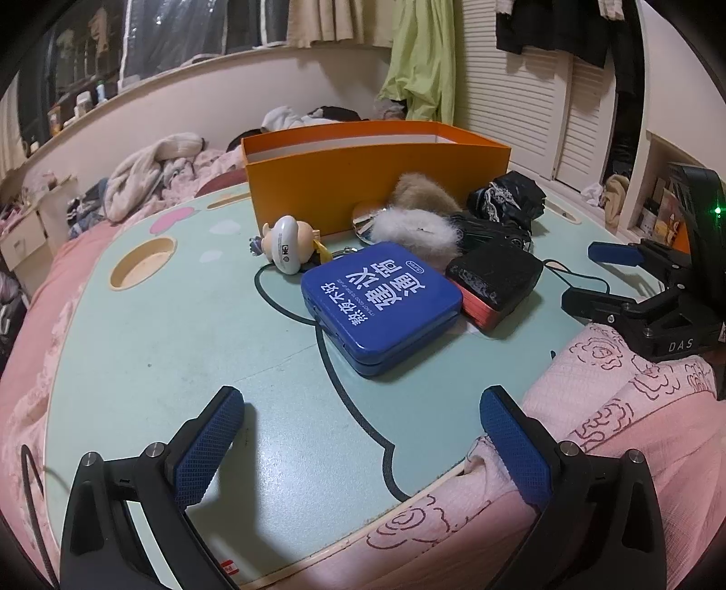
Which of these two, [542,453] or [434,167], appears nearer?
[542,453]

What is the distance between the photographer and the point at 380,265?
0.147m

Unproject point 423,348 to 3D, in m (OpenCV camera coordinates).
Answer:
(0.031, 0.021, 0.140)

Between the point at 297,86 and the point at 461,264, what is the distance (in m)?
1.468

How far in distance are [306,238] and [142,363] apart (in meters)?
0.130

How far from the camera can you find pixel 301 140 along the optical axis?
263 mm

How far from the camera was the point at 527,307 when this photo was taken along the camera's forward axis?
16.1cm

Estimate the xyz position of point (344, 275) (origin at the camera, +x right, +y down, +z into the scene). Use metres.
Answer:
(-0.009, -0.016, 0.142)

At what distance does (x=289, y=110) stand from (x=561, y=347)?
1.315m

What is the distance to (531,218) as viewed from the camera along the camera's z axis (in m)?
0.207

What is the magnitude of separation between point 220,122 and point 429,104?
3.163 ft

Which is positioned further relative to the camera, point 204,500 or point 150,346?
point 150,346

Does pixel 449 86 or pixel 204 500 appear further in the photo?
pixel 449 86

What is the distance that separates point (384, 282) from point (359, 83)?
156.9cm

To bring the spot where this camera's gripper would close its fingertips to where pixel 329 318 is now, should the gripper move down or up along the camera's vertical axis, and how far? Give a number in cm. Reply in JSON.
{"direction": "up", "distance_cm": 3.0}

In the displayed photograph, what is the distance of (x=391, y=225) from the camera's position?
0.172m

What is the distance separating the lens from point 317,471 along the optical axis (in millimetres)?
96

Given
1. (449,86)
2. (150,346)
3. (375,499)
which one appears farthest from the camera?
(449,86)

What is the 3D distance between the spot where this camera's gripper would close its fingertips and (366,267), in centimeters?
5.7

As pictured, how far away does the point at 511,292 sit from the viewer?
0.430 ft

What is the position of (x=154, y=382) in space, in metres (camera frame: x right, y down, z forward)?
(-0.116, 0.042, 0.120)

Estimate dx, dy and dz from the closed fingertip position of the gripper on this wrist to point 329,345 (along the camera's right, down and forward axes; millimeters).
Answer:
(-17, -15, 11)

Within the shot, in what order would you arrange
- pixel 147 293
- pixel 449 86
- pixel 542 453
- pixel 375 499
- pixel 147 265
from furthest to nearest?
pixel 449 86, pixel 147 265, pixel 147 293, pixel 375 499, pixel 542 453

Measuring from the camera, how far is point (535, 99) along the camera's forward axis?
0.622 meters

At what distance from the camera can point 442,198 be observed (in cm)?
19.3

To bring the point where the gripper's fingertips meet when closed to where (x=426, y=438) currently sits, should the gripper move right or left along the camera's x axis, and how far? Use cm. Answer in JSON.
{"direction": "right", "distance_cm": 2.7}

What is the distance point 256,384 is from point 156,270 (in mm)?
159
